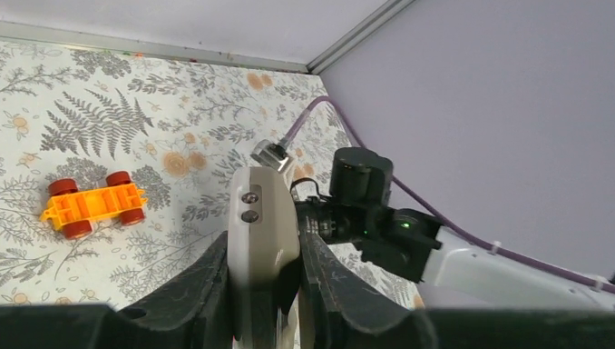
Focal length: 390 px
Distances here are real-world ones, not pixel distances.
Prompt: What distance is there between pixel (571, 83) and pixel (93, 188)?
Response: ~78.5 cm

Prompt: What distance is there between pixel (520, 69) and pixel (24, 72)?
Response: ~80.1 cm

Prompt: What distance is there between pixel (427, 34) and pixel (304, 183)?
Response: ~41.4 cm

Prompt: Estimate the distance between the camera and pixel (181, 90).
Response: It's about 61.4 cm away.

Prompt: Which has more distance from the camera: pixel (24, 72) or pixel (304, 183)?
Response: The more distant is pixel (304, 183).

Prompt: Work out how far pixel (520, 69) is from the camera's viewpoint.
Response: 76.1 cm, roughly.

